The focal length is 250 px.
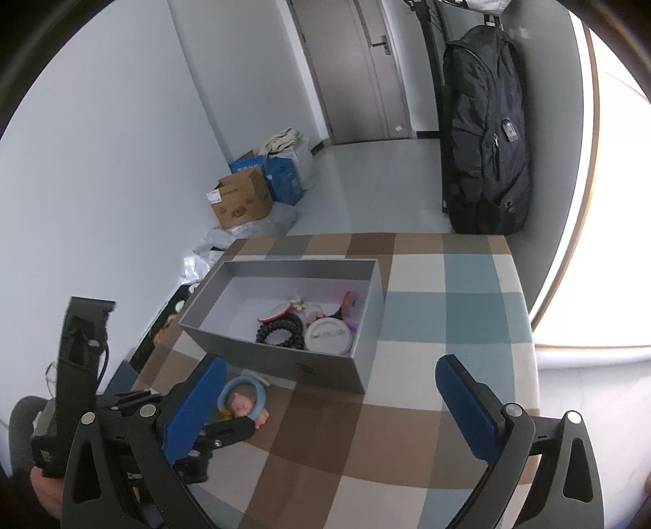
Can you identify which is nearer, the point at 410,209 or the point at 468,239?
the point at 468,239

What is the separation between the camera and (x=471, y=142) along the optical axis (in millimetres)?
326

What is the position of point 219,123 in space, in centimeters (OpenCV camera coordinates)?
(-64.9, -91.1, 111.9)

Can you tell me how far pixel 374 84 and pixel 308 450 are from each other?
254.3 centimetres

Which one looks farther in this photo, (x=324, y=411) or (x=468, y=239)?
(x=468, y=239)

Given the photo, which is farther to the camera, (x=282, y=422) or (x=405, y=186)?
(x=405, y=186)

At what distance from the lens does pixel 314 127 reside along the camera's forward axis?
215.1 cm

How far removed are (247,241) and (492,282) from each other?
38.1 cm

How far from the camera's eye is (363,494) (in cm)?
13.0

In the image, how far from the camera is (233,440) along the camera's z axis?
138 mm

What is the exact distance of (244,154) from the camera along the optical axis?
136.6 centimetres

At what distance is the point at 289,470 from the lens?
0.504 ft

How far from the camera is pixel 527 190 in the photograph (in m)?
0.330

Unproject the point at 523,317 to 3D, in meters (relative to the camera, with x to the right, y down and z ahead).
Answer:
(0.185, 0.034, 0.191)

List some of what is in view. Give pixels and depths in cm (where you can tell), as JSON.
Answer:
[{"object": "black bead bracelet", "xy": [282, 330]}, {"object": "checked table", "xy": [448, 309], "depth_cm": 22.7}, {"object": "black backpack", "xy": [486, 134], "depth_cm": 28.9}, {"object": "box", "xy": [281, 358], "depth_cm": 18.1}]

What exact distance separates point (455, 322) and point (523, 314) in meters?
0.075

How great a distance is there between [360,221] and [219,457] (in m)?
1.118

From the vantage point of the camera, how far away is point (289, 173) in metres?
1.348
